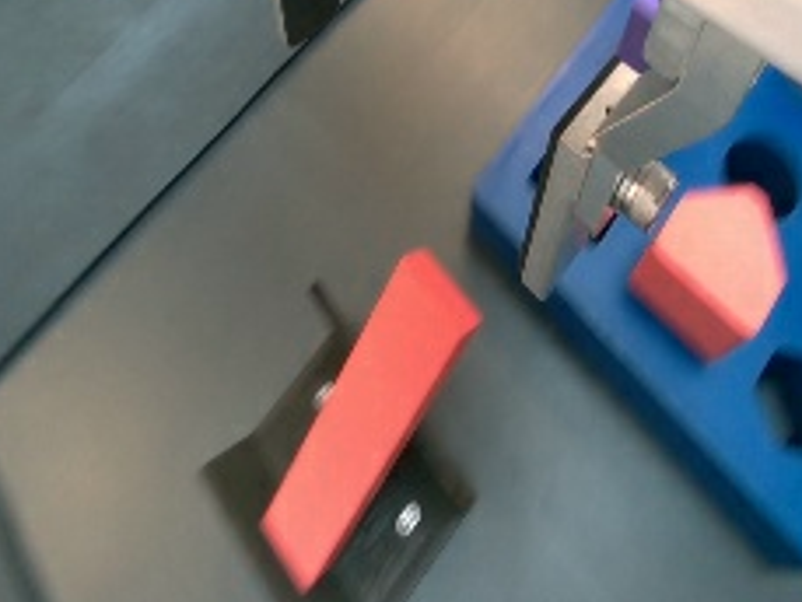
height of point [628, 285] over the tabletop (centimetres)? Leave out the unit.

5

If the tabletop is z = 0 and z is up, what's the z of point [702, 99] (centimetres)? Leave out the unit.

27

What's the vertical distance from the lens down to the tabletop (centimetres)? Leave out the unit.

36

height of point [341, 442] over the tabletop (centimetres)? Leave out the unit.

7

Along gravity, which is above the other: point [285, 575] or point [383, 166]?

point [285, 575]

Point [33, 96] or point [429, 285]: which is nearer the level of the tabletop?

point [33, 96]

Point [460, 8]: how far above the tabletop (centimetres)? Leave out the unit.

0

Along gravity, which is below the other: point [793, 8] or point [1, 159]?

point [1, 159]

